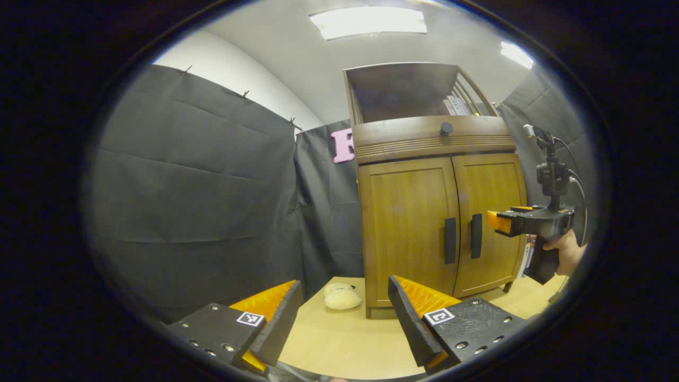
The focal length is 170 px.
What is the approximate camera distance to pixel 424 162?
0.315 metres

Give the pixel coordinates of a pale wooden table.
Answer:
(345, 345)

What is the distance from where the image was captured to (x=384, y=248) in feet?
1.061

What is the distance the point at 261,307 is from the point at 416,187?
33.0 cm

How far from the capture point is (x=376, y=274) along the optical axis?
32.0cm

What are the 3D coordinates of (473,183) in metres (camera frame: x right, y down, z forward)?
(0.277, -0.025, 0.269)

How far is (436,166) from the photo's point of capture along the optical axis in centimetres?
30.6

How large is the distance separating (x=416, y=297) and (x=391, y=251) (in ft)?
0.786

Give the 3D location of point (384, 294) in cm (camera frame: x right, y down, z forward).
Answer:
(10.1, 25.0, 30.7)

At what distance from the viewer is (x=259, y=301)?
0.086 meters

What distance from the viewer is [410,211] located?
1.038 ft

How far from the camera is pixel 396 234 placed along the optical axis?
1.048 ft

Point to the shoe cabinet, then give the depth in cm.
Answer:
(440, 212), 29.5 cm

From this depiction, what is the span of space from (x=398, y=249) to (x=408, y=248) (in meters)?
0.022

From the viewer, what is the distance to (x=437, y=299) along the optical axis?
80 mm

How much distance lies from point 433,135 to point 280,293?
0.394 metres
